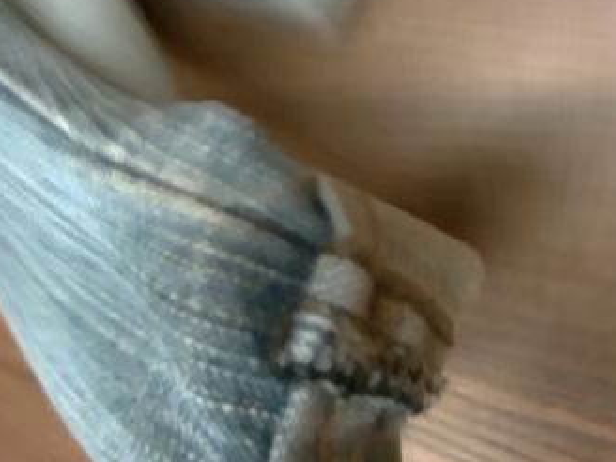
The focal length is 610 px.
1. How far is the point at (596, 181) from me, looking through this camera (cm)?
21.9 cm.
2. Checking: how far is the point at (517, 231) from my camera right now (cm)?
23.0 cm.
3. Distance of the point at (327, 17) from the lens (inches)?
9.6 in.
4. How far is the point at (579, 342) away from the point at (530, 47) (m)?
0.108 m.
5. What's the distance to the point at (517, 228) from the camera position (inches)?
9.1 in.
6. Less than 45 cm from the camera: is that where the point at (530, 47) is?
Yes.
